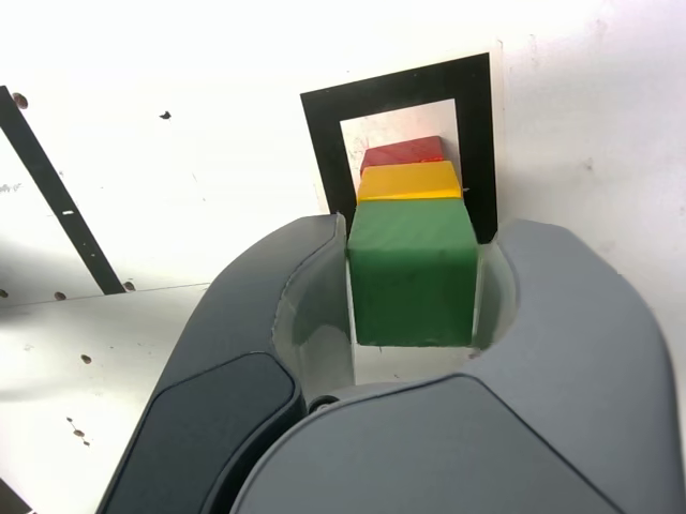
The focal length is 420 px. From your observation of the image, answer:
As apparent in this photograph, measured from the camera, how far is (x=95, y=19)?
21.9 cm

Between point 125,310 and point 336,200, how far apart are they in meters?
0.194

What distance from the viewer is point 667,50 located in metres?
0.193

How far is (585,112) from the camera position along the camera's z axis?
0.211 metres

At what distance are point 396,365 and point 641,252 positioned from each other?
175 mm

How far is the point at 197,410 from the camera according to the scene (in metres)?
0.068

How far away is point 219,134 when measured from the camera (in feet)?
0.794

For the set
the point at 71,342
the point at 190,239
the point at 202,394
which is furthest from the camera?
the point at 71,342

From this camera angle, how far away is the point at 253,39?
21.4 centimetres

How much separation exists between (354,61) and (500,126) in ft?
0.274

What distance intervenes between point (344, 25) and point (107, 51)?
131 mm

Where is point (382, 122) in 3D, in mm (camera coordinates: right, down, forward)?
(23, -73, 227)

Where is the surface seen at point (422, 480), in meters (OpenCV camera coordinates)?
(0.010, 0.028, 0.052)

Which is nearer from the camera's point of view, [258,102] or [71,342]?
[258,102]

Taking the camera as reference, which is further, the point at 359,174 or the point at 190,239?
the point at 190,239

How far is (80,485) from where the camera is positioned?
0.477 meters

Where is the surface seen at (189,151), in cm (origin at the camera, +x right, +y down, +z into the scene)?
(-9.0, -6.4, 25.0)

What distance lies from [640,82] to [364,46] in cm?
13.5

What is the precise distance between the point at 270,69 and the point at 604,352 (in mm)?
208

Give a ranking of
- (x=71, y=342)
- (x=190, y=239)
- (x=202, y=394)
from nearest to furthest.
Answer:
1. (x=202, y=394)
2. (x=190, y=239)
3. (x=71, y=342)

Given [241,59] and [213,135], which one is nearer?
[241,59]

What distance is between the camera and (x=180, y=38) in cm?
21.8

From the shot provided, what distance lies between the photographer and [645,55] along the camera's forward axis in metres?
0.195
